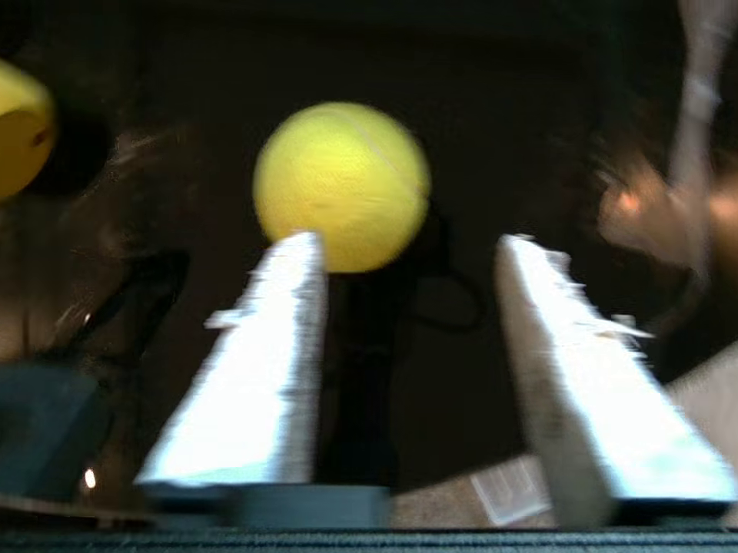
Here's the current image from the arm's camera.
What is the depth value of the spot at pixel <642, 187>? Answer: About 9.0in.
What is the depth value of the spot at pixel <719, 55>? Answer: About 8.5in.
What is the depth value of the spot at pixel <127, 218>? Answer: About 9.3in.
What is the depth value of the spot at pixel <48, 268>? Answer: About 9.5in.
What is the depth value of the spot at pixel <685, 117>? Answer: About 8.7in.
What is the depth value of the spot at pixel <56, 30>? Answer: About 8.8in.
